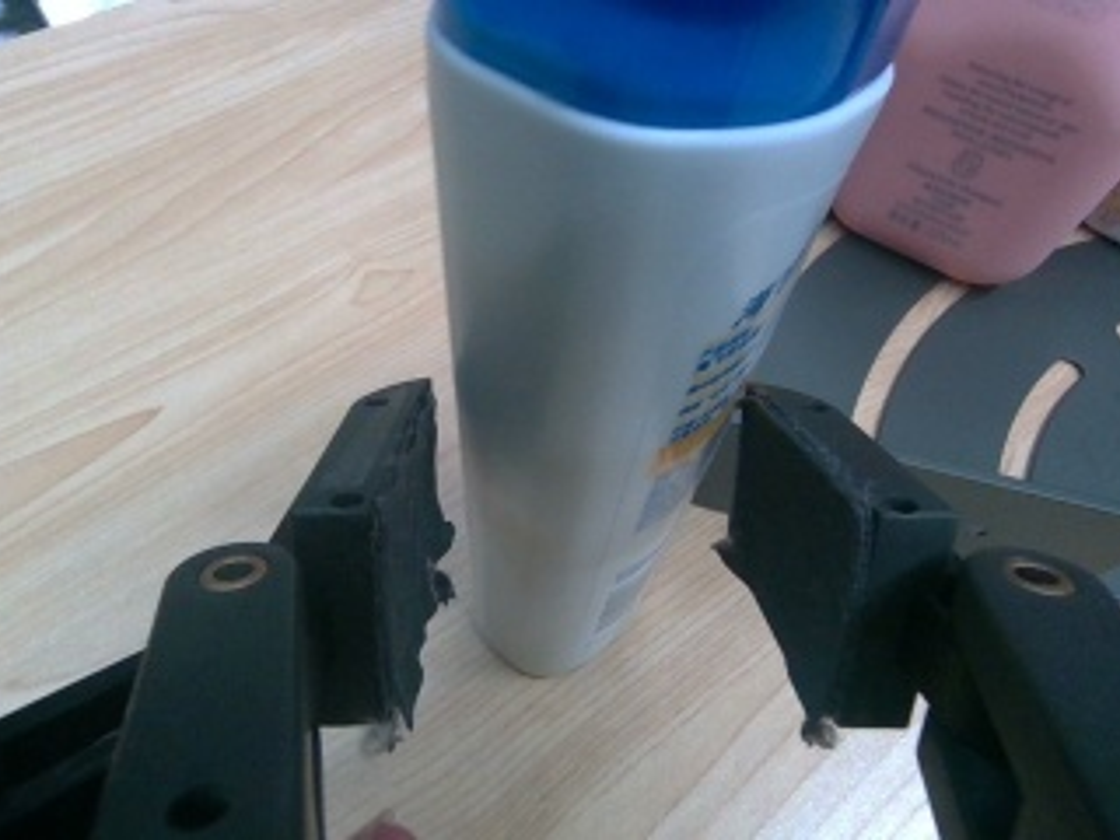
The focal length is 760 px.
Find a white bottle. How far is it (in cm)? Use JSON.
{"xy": [635, 208], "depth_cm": 7.5}
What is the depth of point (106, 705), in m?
0.067
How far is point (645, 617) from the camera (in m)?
0.182
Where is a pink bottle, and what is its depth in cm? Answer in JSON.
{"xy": [1044, 82], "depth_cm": 17.9}
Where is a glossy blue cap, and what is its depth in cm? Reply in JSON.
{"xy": [649, 61], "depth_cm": 6.6}
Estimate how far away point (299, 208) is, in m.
0.250
